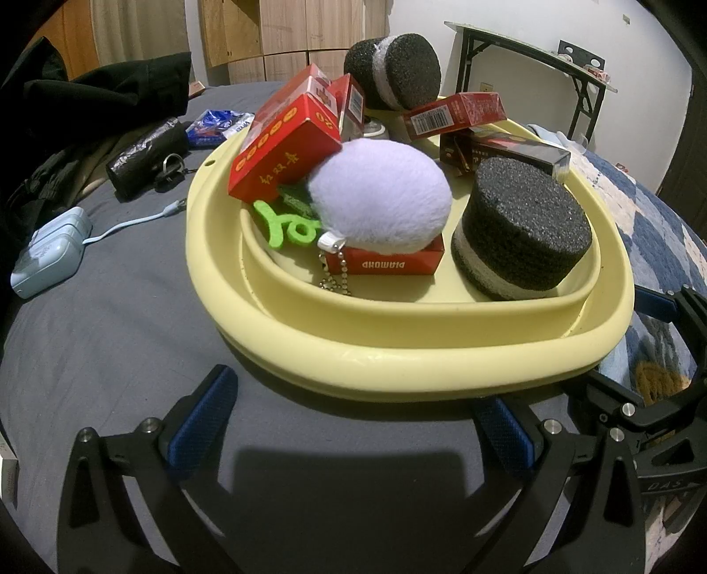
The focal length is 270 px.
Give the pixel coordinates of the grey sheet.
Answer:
(111, 336)

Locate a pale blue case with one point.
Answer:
[51,252]

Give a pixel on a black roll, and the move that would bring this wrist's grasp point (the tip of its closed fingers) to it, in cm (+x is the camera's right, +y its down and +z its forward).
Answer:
(146,155), offset (-19.1, -16.3, 5.0)

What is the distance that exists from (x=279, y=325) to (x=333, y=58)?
1883mm

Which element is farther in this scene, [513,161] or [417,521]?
[513,161]

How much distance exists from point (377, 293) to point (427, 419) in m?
0.06

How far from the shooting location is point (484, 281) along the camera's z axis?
0.12 meters

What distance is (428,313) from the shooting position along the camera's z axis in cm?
8.2

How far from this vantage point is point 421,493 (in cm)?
8.2

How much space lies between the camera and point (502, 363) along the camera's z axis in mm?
65

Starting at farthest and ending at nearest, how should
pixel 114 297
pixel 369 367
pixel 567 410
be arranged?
pixel 114 297, pixel 567 410, pixel 369 367

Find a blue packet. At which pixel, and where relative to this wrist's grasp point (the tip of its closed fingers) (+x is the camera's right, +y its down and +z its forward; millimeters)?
[219,126], offset (-138, -210, 97)

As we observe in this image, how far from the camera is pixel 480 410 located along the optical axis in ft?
0.31

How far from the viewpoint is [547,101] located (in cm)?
119.2

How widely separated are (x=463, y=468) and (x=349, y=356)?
73mm

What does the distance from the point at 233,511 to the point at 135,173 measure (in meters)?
0.27

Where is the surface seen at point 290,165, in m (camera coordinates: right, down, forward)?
(-0.024, -0.051, 0.102)

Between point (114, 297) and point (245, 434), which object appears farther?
point (114, 297)

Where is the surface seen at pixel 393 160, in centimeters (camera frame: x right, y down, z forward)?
(1.6, -4.8, 9.2)

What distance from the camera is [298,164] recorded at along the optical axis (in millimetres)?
102

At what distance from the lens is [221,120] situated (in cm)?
23.4
